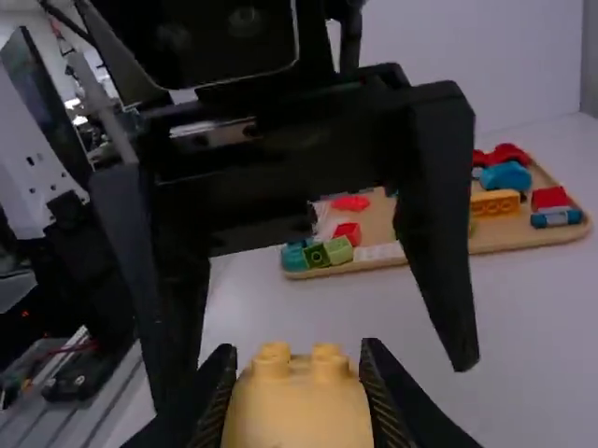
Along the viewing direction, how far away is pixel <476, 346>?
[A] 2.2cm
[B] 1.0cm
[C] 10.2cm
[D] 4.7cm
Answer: C
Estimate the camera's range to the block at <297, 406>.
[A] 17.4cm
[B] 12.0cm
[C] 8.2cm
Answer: C
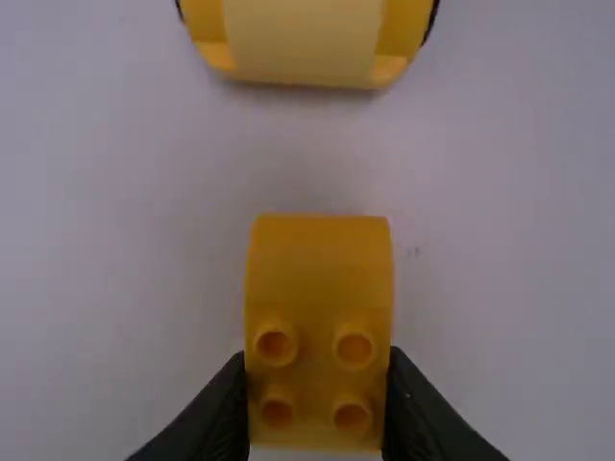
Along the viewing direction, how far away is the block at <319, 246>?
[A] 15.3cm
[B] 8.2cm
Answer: B
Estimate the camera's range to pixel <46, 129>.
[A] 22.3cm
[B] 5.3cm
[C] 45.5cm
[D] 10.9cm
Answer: D
